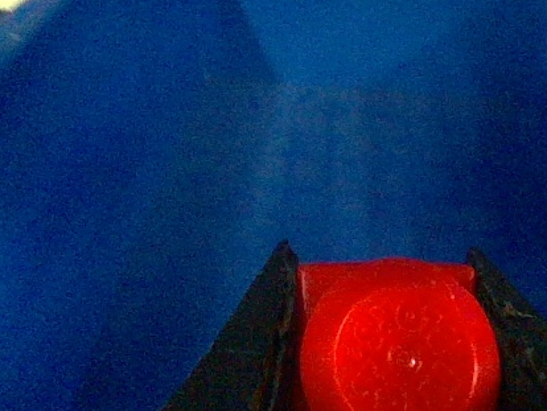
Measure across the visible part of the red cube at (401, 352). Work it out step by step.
Actual size ≈ 2.8 cm
Endpoints: (299, 352), (498, 352)
Size in the image = 498 - 299 = 199 px
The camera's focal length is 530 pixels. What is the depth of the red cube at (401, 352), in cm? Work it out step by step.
Distance = focal length · actual size / size in the image = 530 · 2.8 / 199 = 7.5 cm
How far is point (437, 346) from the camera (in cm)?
7.0
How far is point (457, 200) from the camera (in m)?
0.401
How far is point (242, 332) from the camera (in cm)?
7.1
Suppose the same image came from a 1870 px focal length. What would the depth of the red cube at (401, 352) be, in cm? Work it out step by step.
Distance = focal length · actual size / size in the image = 1870 · 2.8 / 199 = 26.3 cm
